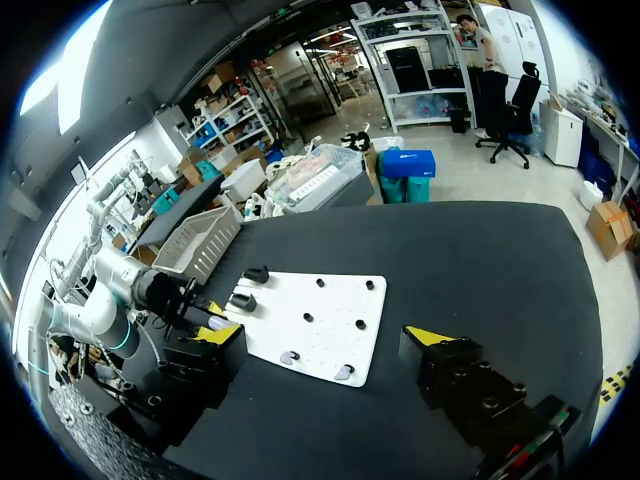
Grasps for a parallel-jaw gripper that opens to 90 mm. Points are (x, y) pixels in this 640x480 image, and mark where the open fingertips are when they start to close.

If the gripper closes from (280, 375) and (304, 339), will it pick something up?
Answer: Yes

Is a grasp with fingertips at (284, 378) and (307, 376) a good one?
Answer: No

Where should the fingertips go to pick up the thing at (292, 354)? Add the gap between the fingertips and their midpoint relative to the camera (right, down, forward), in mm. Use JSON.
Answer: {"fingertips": [[293, 342], [296, 378]], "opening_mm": 53, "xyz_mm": [-39, 145, 254]}

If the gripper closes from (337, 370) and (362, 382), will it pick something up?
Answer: Yes

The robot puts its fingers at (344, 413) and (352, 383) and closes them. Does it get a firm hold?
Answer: No

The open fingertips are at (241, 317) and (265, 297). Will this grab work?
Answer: Yes

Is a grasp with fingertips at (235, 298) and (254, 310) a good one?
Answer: No

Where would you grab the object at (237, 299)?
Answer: [[233, 321], [258, 288]]

